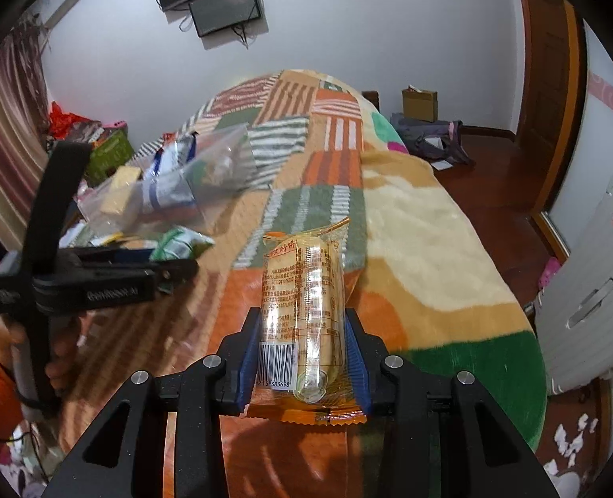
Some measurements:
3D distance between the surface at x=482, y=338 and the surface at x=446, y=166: 142.7cm.
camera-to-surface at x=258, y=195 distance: 26.8cm.
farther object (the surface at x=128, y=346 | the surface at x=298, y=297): The surface at x=128, y=346.
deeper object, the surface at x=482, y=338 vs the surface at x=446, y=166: The surface at x=446, y=166.
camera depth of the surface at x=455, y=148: 115.2cm.
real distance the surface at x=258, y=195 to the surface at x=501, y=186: 146.5cm.
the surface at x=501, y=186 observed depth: 106.1cm.
